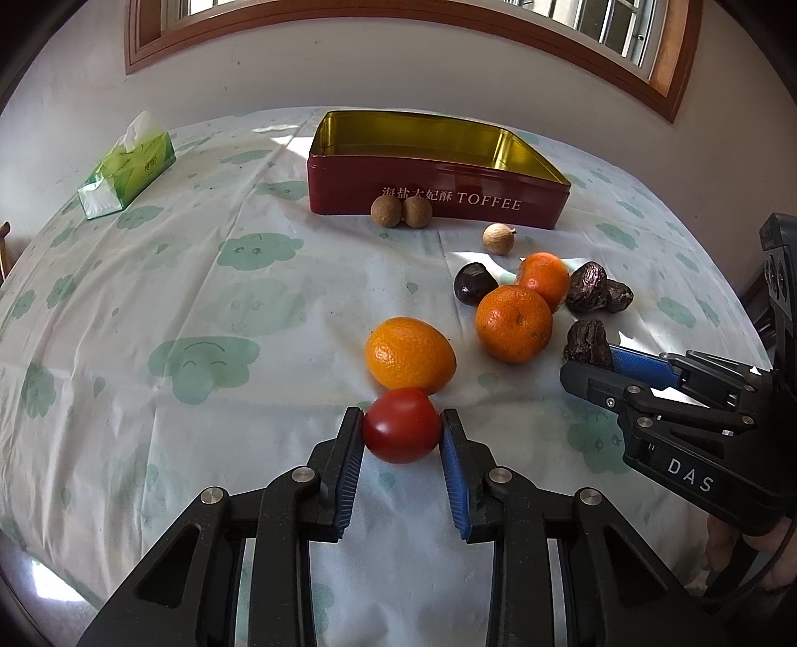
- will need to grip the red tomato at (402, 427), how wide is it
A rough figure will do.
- 3 cm.
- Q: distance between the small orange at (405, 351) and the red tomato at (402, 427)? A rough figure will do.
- 3 cm.
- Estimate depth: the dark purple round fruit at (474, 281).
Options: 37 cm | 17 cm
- 17 cm
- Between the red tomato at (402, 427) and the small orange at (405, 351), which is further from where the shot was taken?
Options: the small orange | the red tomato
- the small orange
